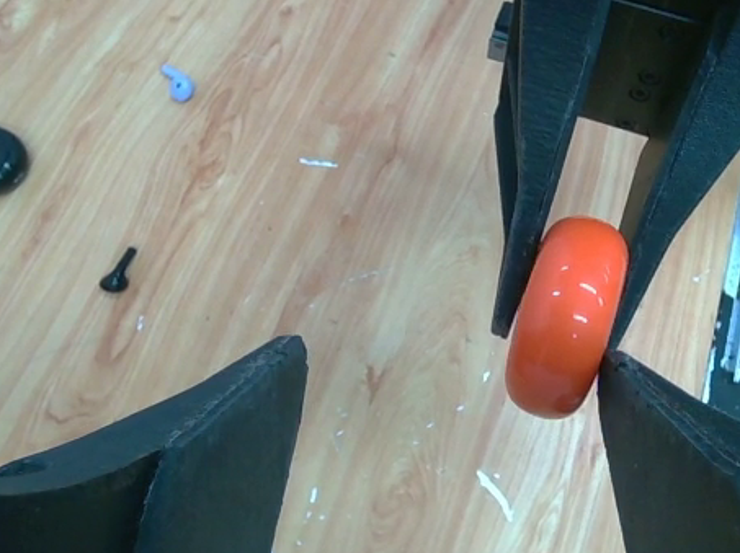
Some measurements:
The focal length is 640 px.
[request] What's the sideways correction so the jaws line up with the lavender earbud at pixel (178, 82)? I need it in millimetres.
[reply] 198 to the left
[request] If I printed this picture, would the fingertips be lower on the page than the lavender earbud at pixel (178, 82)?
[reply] yes
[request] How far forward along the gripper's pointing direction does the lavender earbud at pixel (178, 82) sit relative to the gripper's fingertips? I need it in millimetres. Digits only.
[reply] 308
